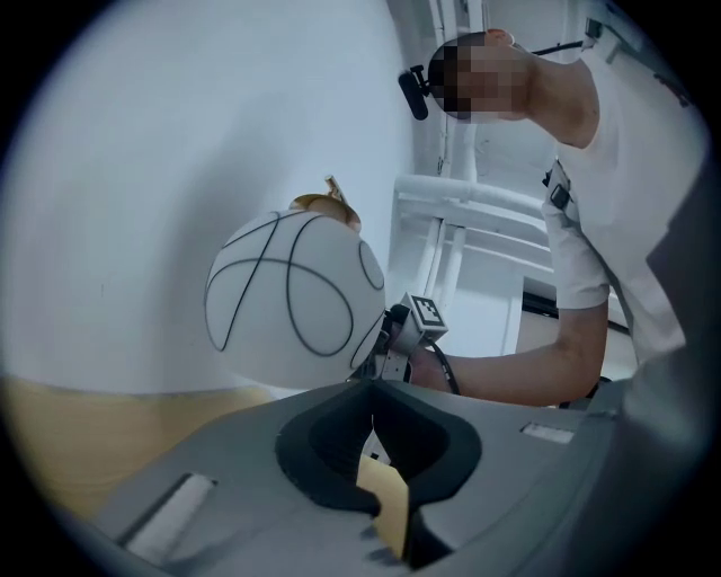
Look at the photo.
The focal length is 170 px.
Less than 3 ft from the camera: is that where the spot at pixel (493, 157) is?
Options: No | Yes
No
Less than 3 ft from the camera: is that where the spot at pixel (446, 256) is?
Options: Yes | No
No
Less than 2.4 ft from the camera: is that where the spot at pixel (497, 213) is?
Options: No | Yes
No
Less than 4 ft from the camera: is that where the spot at pixel (397, 248) is?
Options: Yes | No
No
Less than 5 ft from the camera: is that where the spot at pixel (464, 298) is?
Options: Yes | No
Yes
